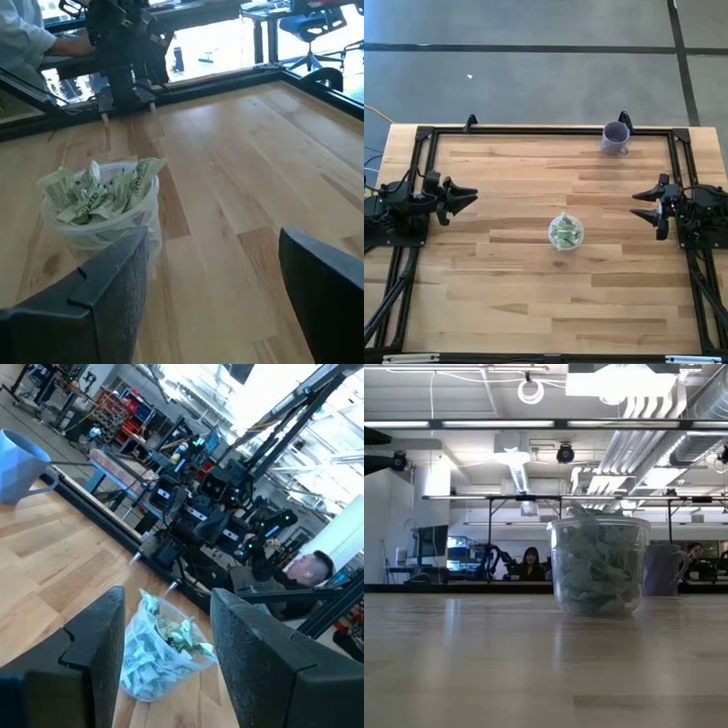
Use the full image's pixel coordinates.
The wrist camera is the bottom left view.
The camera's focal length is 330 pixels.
> Measure the gap from the fingertips to the cup at [155, 658].
23.9 centimetres from the fingertips.
